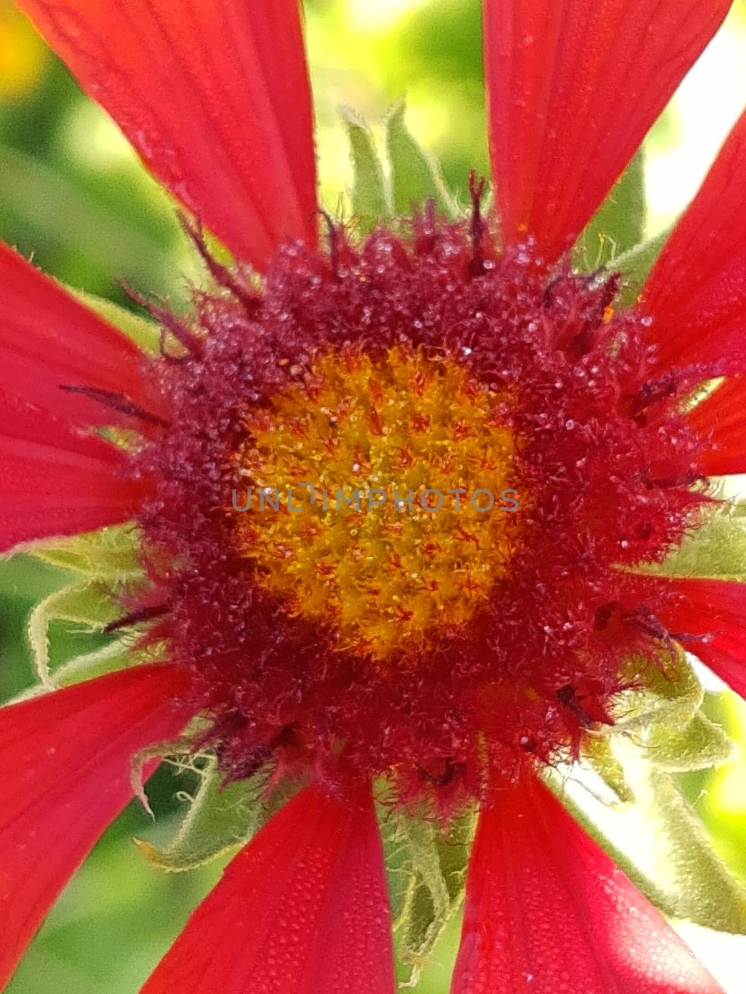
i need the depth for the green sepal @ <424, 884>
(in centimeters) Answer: 8.2
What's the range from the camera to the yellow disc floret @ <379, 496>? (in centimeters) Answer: 7.9
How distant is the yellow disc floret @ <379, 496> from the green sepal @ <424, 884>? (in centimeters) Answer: 1.8
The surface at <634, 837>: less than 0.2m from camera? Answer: Yep
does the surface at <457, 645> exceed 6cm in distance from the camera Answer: Yep
